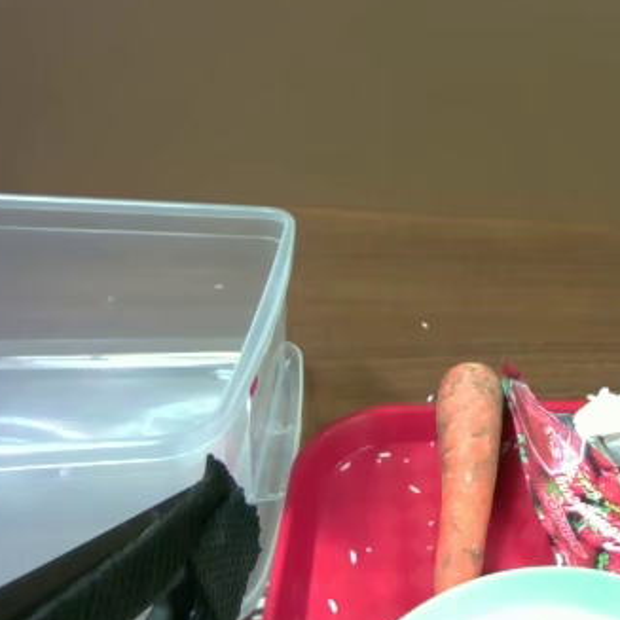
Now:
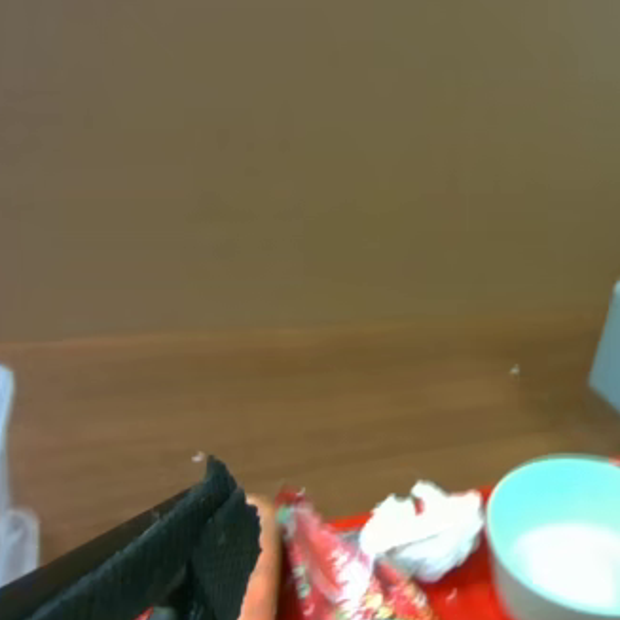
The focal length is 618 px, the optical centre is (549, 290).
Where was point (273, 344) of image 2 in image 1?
[490, 233]
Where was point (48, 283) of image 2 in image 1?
[310, 156]
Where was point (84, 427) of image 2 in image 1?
[335, 284]
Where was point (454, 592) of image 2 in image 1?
out of view
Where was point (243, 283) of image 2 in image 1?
[468, 172]
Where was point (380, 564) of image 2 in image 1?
[591, 448]
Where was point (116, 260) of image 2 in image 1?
[363, 140]
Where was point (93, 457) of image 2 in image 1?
[343, 311]
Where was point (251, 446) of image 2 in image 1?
[471, 322]
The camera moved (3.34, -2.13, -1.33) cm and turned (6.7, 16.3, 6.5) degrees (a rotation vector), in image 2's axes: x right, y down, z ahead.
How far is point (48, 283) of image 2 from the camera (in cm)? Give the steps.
Match in image 1: (310, 156)
Lens distortion: too large to triangulate
Estimated depth ≈ 50.6 cm
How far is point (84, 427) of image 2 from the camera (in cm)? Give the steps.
Match in image 1: (335, 284)
Lens distortion: too large to triangulate
Estimated depth ≈ 41.9 cm
